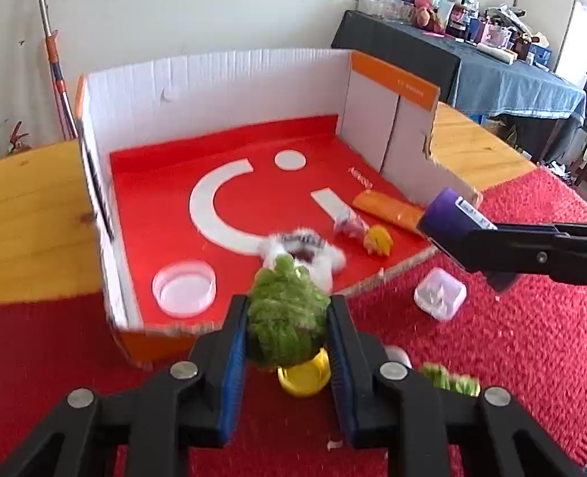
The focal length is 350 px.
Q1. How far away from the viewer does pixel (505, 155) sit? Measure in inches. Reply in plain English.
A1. Pixel (505, 155) lies at roughly 18.5 in from the camera.

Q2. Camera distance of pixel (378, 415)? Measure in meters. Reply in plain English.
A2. The depth of pixel (378, 415) is 0.072 m.

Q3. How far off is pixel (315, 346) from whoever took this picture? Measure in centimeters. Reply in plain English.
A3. Pixel (315, 346) lies at roughly 10.7 cm from the camera.

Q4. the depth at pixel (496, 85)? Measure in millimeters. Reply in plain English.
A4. Pixel (496, 85) appears at a camera distance of 965 mm.

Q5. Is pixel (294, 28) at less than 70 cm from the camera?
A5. No

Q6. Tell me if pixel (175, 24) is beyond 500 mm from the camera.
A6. Yes

